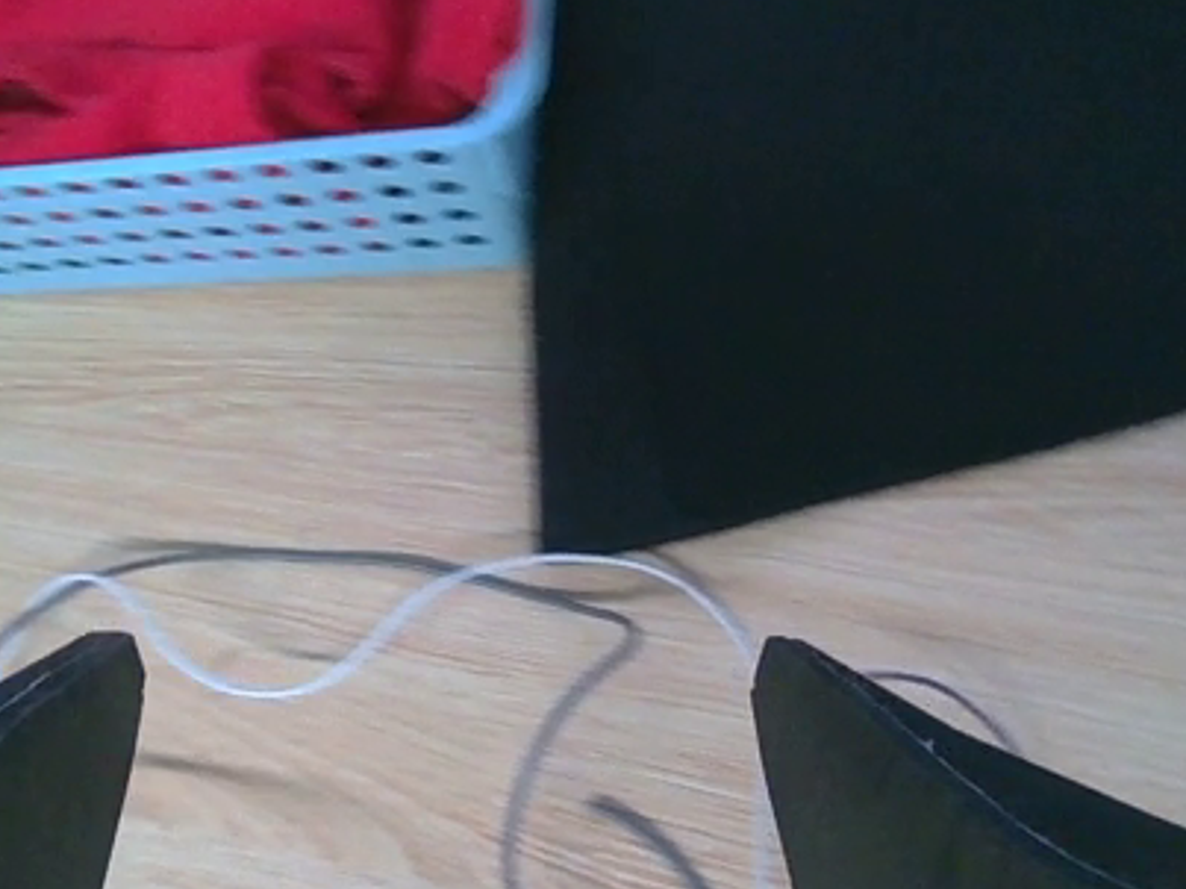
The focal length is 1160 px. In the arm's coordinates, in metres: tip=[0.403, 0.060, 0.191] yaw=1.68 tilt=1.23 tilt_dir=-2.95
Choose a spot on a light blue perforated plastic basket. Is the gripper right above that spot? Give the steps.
Light blue perforated plastic basket: pixel (398, 201)
Where the gripper would land: (621, 807)
Gap right in the image ≈ -0.048 m
Gap up in the image ≈ 0.160 m
Image right, in the arm's axes = (cos(yaw), sin(yaw)) = (cos(1.68), sin(1.68)) = (-0.109, 0.994)
Image up, in the arm's axes = (-sin(yaw), cos(yaw)) = (-0.994, -0.109)
Move = gap right × image right + gap up × image up = -0.048 × (-0.109, 0.994) + 0.160 × (-0.994, -0.109) = (-0.154, -0.065) m
New position = tip + move = (0.403, 0.060) + (-0.154, -0.065) = (0.249, -0.005) m
Length of the move = √((-0.154)² + (-0.065)²) = 0.167 m
Lined up (within 0.02 m)? 0.167 ≥ 0.02, so no
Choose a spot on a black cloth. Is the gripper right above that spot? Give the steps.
Black cloth: pixel (975, 136)
Where the gripper would land: (621, 807)
Gap right in the image ≈ 0.109 m
Gap up in the image ≈ 0.171 m
Image right, in the arm's axes = (cos(yaw), sin(yaw)) = (cos(1.68), sin(1.68)) = (-0.109, 0.994)
Image up, in the arm's axes = (-sin(yaw), cos(yaw)) = (-0.994, -0.109)
Move = gap right × image right + gap up × image up = 0.109 × (-0.109, 0.994) + 0.171 × (-0.994, -0.109) = (-0.182, 0.090) m
New position = tip + move = (0.403, 0.060) + (-0.182, 0.090) = (0.221, 0.150) m
Length of the move = √((-0.182)² + 0.090²) = 0.203 m
Lined up (within 0.02 m)? 0.203 ≥ 0.02, so no
